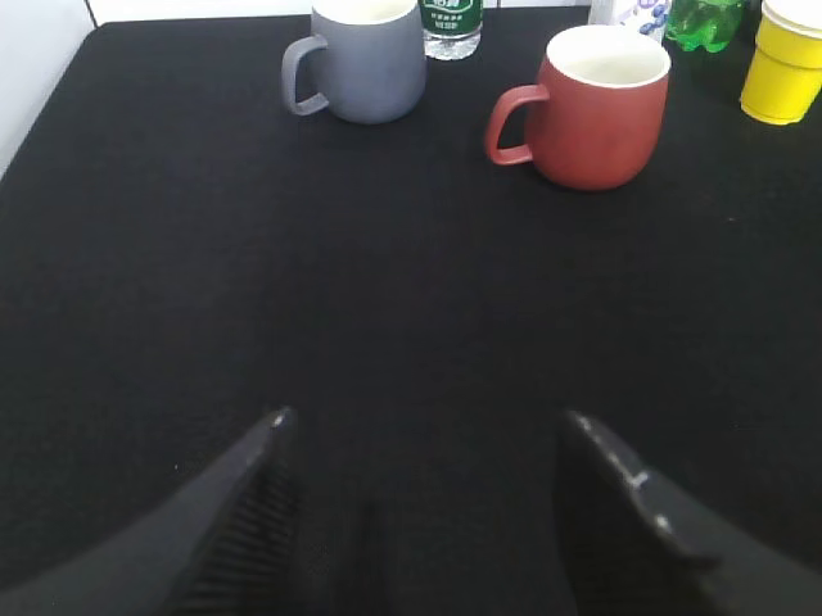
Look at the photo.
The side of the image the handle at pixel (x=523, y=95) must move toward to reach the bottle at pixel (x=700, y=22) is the right.
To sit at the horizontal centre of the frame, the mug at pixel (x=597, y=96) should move left.
